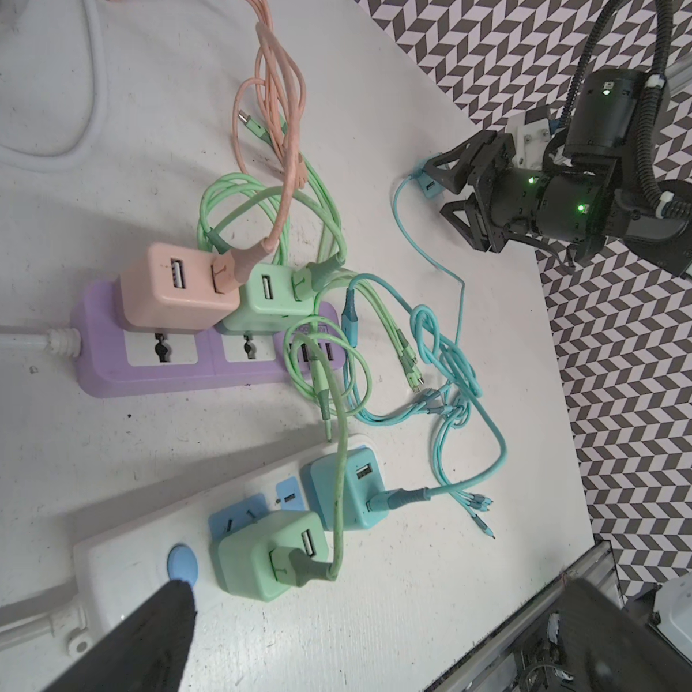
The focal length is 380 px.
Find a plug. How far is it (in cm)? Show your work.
Location: (167, 296)
Edges: (117, 285), (216, 290)
Span in the image = √((216 − 117)² + (290 − 285)²) = 99 px
Actual span ≈ 4.5 cm
Distance from the camera = focal length × actual span ÷ span in the image = 380 × 4.5 ÷ 99 = 17.3 cm
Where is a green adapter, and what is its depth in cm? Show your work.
Location: (263, 556)
Edges: (256, 521), (287, 590)
Span in the image = √((287 − 256)² + (590 − 521)²) = 76 px
Actual span ≈ 3.3 cm
Distance from the camera = focal length × actual span ÷ span in the image = 380 × 3.3 ÷ 76 = 16.5 cm
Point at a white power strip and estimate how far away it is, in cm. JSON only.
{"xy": [121, 558], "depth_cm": 17.1}
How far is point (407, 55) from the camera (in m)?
0.570
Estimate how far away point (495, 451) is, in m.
0.491
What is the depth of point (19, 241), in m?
0.192
